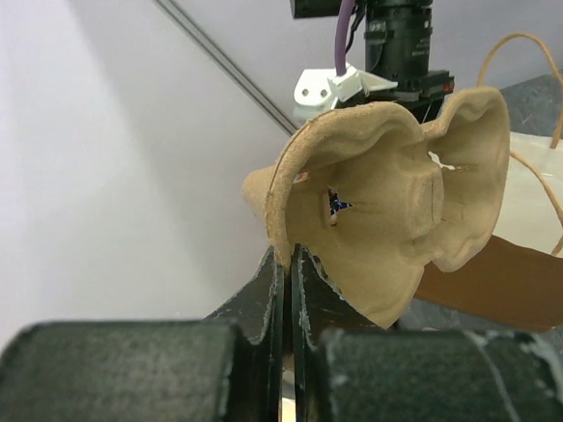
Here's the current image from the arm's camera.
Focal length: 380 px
Which of the spot at pixel 126,54 and the spot at pixel 415,3 is the camera farther from?

The spot at pixel 126,54 lies farther out.

Which of the spot at pixel 160,263 and the spot at pixel 334,323 is the camera farther from?

The spot at pixel 160,263 is deeper.

Can you tell how far the spot at pixel 503,172 is from the camera in cm?

The camera is 24.3 cm from the spot at pixel 503,172.

For the spot at pixel 226,154 and the spot at pixel 398,60, whose distance to the camera is larger?

The spot at pixel 226,154 is further away.

The spot at pixel 226,154 from the spot at pixel 415,3, distance in cm?

Best guess: 67.0 cm.

I'm wondering how far the spot at pixel 503,172 is from the spot at pixel 160,263. I need it in cm.

About 65.5 cm.

